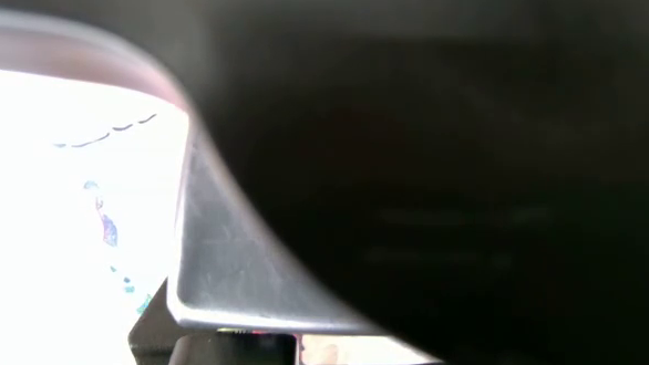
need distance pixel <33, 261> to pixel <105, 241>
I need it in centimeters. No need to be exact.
Approximately 3 cm
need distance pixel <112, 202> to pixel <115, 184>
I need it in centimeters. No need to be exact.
Approximately 1 cm
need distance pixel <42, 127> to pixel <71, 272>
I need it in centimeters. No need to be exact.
Approximately 7 cm
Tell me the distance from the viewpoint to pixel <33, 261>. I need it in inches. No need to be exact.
Approximately 6 in
